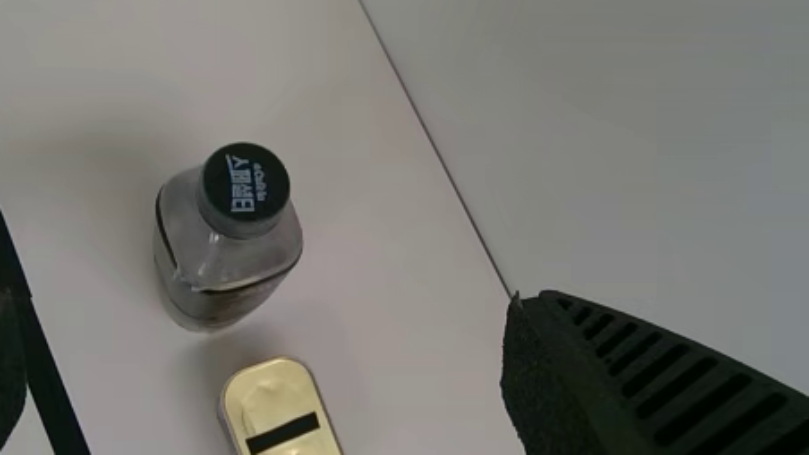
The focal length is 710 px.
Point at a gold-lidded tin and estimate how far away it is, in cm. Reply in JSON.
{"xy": [271, 411], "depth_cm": 39.9}
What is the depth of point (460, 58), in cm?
48.0
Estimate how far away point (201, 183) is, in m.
0.303
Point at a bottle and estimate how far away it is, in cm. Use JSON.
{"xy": [228, 231], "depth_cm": 30.8}
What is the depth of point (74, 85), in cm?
47.5
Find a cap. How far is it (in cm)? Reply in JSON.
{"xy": [244, 183], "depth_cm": 30.5}
